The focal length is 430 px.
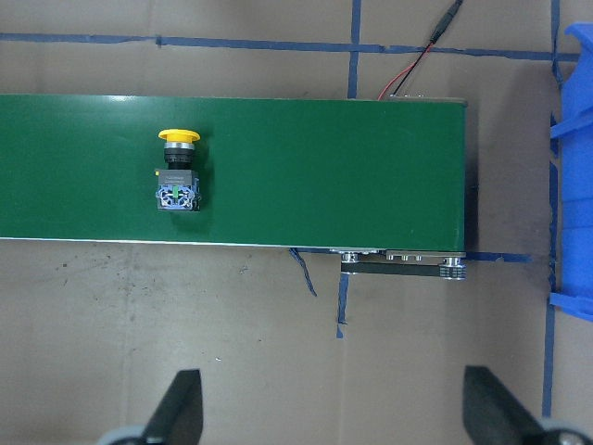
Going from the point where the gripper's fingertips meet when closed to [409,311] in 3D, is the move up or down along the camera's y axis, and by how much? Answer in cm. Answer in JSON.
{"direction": "down", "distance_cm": 4.4}

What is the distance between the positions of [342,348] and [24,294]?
0.379m

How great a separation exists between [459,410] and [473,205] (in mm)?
234

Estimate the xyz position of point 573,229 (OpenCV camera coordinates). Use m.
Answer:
(0.302, 0.008, 0.472)

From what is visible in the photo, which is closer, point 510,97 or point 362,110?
point 362,110

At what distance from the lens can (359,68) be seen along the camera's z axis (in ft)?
1.672

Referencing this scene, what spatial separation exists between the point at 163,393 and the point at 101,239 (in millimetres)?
196

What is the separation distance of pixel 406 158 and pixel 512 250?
0.593 feet

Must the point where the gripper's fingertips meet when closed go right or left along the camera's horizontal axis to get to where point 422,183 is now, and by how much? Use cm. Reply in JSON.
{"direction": "right", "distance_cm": 11.2}

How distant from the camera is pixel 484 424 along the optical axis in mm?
128

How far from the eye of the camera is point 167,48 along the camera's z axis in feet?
1.694

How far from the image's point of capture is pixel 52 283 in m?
0.507

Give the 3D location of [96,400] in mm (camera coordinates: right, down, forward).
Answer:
(-235, 206, 500)

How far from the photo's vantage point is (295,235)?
432 mm

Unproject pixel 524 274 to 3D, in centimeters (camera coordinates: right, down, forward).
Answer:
(26.0, 6.0, 49.4)

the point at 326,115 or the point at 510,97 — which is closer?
the point at 326,115

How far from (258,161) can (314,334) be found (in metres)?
0.209

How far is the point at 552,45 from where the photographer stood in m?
0.505

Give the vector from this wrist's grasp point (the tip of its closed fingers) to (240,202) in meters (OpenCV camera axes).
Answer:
(-0.070, -0.078, 0.275)

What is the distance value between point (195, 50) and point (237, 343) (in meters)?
0.350

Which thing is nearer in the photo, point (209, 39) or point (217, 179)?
point (217, 179)

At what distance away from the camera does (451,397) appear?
0.490 metres

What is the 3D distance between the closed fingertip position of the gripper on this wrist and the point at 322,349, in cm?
34.8

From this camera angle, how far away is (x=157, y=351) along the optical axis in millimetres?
501

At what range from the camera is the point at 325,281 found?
50.0 centimetres
